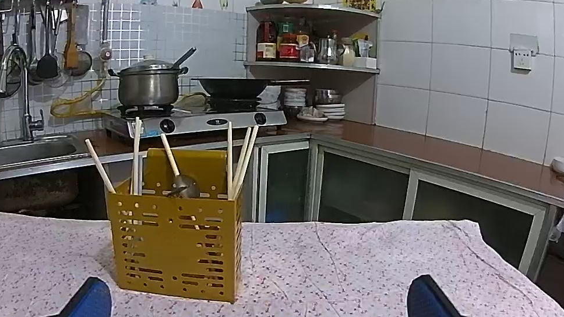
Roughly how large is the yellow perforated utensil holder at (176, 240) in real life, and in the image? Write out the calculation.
True size ≈ 18.4 cm
Edge pixels: (169, 295), (178, 150)
Size in the image = √((178 - 169)² + (295 - 150)²) = 145 px
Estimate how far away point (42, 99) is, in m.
1.335
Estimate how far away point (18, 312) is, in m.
0.342
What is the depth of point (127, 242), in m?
0.408
